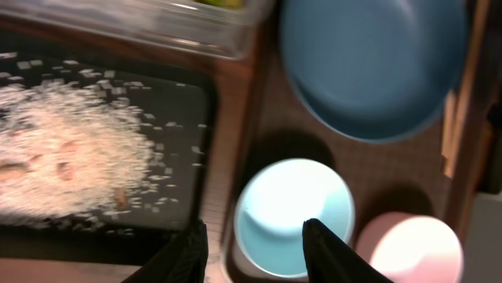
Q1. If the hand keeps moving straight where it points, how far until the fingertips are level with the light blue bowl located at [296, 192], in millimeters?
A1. Around 168 mm to go.

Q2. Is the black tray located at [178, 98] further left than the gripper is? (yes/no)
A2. Yes.

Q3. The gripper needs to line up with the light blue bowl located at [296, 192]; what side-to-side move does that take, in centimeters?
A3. That's 5.1 cm right.

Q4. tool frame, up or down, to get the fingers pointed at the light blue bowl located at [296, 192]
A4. Go down.

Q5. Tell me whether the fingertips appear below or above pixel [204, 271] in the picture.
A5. The fingertips appear above pixel [204, 271] in the picture.

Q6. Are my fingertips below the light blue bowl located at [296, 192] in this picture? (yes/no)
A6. Yes.

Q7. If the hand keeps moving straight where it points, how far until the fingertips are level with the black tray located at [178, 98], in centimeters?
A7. Roughly 18.7 cm ahead of the tips.

